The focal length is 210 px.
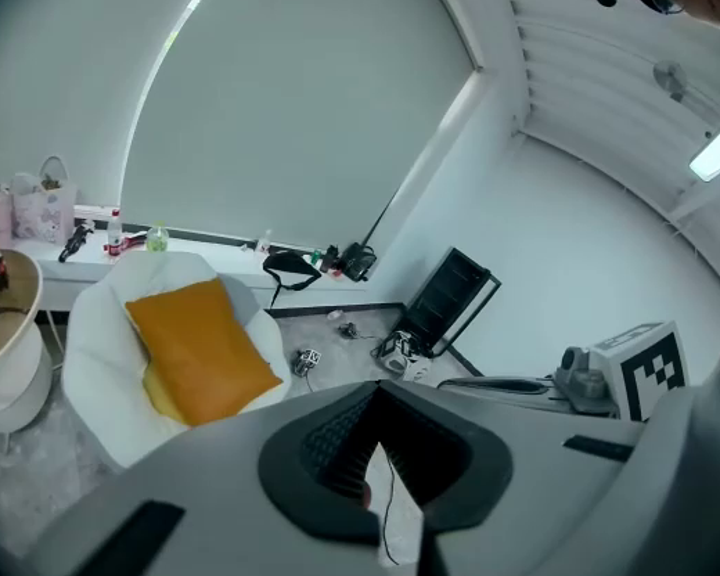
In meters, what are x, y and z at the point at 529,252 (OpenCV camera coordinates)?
(1.776, -0.366, 1.790)

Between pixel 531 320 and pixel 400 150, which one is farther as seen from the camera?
pixel 531 320

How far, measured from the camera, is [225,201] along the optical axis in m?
0.946

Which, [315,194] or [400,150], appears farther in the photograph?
[400,150]

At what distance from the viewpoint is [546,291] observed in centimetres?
169.5

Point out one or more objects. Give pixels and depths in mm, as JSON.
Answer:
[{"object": "orange cushion", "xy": [200, 349], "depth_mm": 587}]

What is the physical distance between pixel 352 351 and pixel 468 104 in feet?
7.381

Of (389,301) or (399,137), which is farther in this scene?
(389,301)

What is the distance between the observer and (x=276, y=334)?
97.3 centimetres

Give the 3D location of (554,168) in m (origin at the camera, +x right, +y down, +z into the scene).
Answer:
(2.086, -1.296, 1.525)

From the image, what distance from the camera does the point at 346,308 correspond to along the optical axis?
197.4 centimetres

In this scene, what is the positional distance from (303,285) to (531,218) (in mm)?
2334

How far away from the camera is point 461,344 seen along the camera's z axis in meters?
2.271

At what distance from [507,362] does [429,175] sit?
2095mm

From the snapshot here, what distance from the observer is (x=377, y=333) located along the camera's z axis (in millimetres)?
2003

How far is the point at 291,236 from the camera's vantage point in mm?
1358

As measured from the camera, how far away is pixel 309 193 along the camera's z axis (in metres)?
1.228

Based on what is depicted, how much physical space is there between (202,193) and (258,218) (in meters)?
0.340
